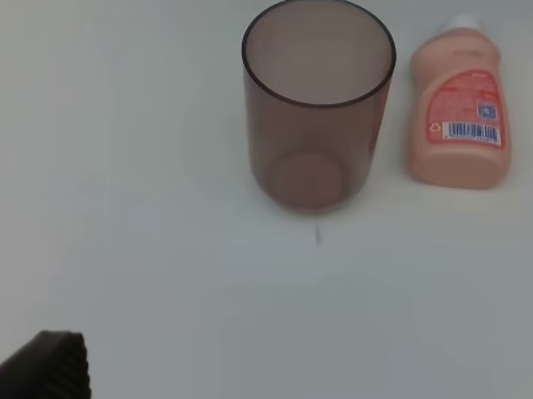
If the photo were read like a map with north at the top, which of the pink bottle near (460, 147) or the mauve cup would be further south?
The pink bottle
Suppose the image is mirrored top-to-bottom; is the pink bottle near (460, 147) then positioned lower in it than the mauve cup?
No
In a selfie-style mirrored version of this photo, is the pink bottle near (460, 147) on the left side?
Yes
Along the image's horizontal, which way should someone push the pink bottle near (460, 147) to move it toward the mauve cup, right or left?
Left
